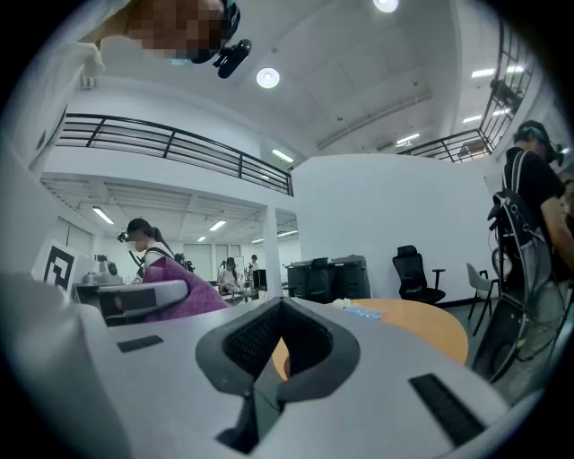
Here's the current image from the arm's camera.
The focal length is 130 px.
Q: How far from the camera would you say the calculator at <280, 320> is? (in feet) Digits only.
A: not in the image
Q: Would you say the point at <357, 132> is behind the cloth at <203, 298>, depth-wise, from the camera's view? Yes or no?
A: yes
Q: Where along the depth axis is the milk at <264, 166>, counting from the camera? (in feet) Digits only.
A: not in the image
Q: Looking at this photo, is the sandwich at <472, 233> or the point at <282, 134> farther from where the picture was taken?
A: not in frame
